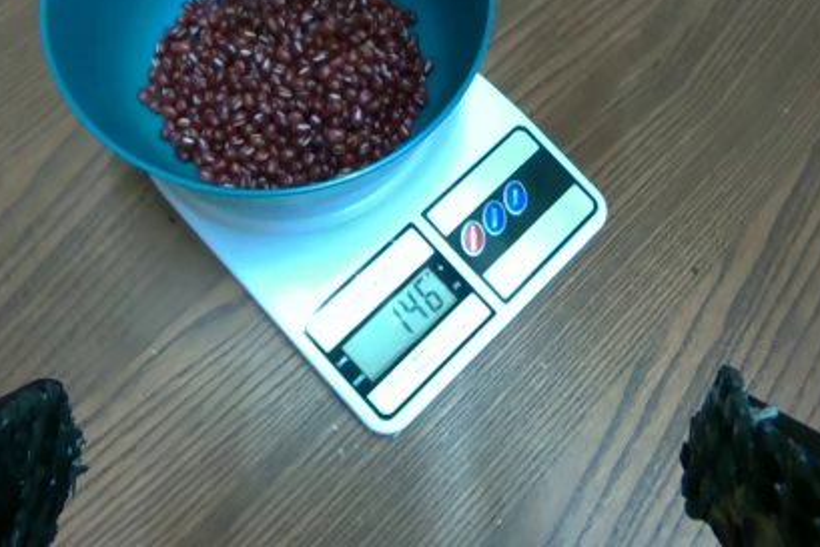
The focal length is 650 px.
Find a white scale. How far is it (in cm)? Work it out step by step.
Pixel: (389, 289)
Edges: (269, 316), (500, 93)
Size in the image = √((500 − 269)² + (316 − 93)²) = 321 px
Real size ≈ 15.2 cm
Distance = focal length × real size ÷ size in the image = 650 × 15.2 ÷ 321 = 30.8 cm
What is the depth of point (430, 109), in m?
0.28
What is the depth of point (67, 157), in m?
0.32
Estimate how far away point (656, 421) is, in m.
0.29
